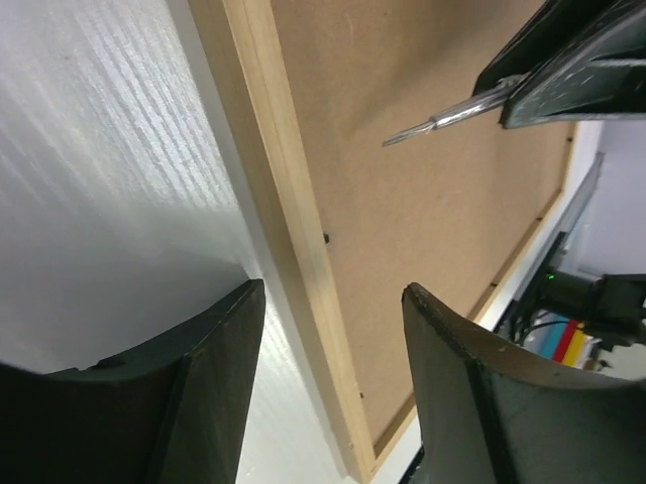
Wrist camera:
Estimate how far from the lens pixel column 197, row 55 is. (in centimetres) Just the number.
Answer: 10.6
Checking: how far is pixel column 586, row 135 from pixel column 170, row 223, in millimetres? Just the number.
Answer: 613
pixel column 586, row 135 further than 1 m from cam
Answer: no
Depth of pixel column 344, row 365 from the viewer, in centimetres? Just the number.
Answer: 20.1
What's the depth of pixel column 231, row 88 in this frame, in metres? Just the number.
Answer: 0.114
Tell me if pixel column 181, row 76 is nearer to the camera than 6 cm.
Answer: no
